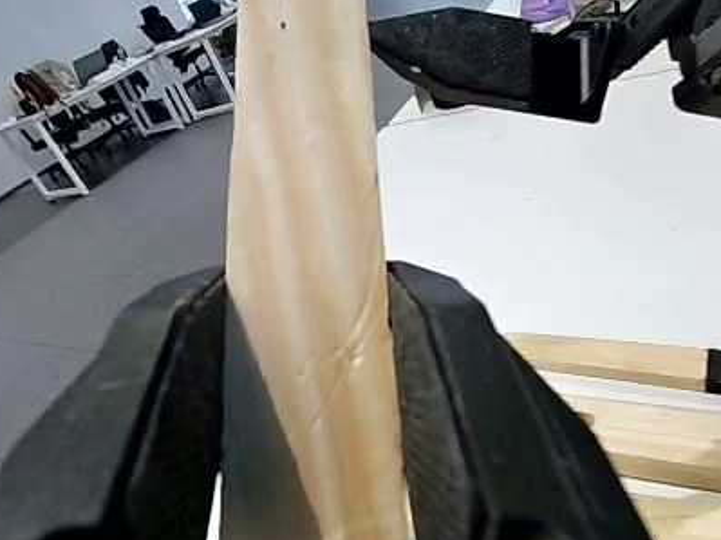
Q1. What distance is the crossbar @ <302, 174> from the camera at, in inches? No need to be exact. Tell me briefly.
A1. About 4 inches.

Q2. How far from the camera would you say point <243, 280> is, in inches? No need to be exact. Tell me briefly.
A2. Somewhere near 4 inches.

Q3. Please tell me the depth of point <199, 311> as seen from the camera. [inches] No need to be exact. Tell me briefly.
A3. 3 inches, roughly.

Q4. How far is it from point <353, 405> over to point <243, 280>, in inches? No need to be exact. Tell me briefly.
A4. About 1 inch apart.

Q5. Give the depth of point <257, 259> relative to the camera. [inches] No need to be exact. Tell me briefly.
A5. 4 inches or so.

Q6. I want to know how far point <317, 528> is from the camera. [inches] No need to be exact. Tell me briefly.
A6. 3 inches from the camera.

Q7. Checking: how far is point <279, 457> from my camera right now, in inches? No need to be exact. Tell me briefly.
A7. Roughly 3 inches.

